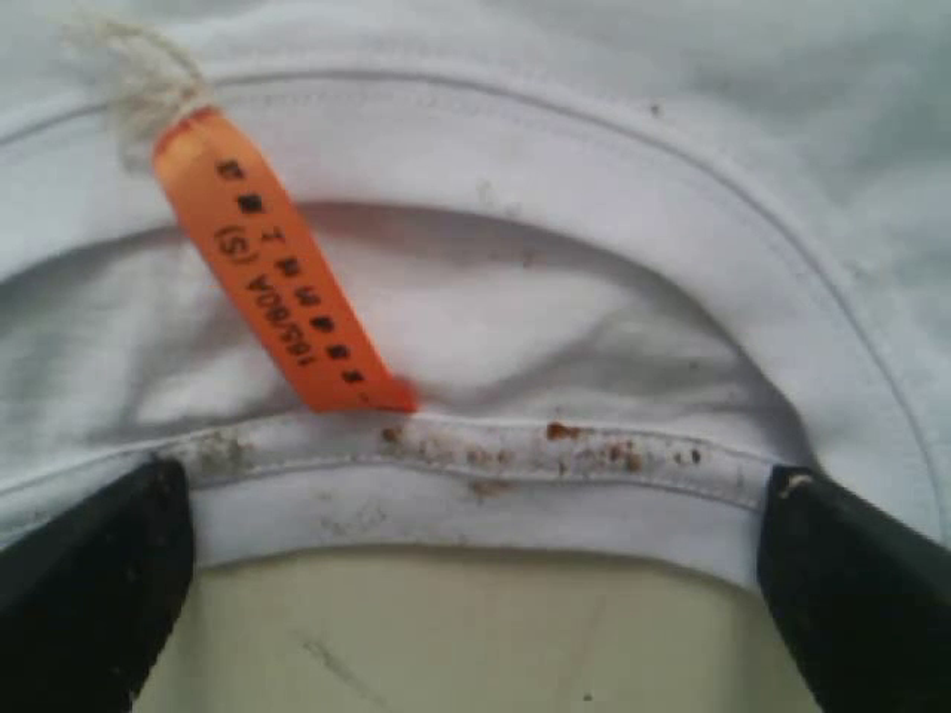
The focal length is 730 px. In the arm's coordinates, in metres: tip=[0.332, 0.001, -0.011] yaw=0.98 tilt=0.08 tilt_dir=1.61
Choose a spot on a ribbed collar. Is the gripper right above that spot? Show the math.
Ribbed collar: pixel (491, 482)
Spot straight below the gripper: (481, 506)
Gap right in the image ≈ 0.001 m
Gap up in the image ≈ 0.006 m
Image right, in the arm's axes = (cos(yaw), sin(yaw)) = (cos(0.98), sin(0.98)) = (0.557, 0.830)
Image up, in the arm's axes = (-sin(yaw), cos(yaw)) = (-0.830, 0.557)
Move = gap right · image right + gap up · image up = 0.001 · (0.557, 0.830) + 0.006 · (-0.830, 0.557) = (-0.004, 0.004) m
Target = tip + move = (0.332, 0.001) + (-0.004, 0.004) = (0.328, 0.005) m
Length of the move = √((-0.004)² + 0.004²) = 0.006 m
Lined up (within 0.02 m)? 0.006 < 0.02, so yes
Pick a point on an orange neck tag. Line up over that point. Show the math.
Orange neck tag: pixel (275, 260)
Spot straight below the gripper: (481, 506)
Gap right in the image ≈ -0.029 m
Gap up in the image ≈ 0.045 m
Image right, in the arm's axes = (cos(yaw), sin(yaw)) = (cos(0.98), sin(0.98)) = (0.557, 0.830)
Image up, in the arm's axes = (-sin(yaw), cos(yaw)) = (-0.830, 0.557)
Move = gap right · image right + gap up · image up = -0.029 · (0.557, 0.830) + 0.045 · (-0.830, 0.557) = (-0.054, 0.001) m
Target = tip + move = (0.332, 0.001) + (-0.054, 0.001) = (0.278, 0.002) m
Length of the move = √((-0.054)² + 0.001²) = 0.054 m
Lined up to begin with (within 0.02 m)? 0.054 ≥ 0.02, so no
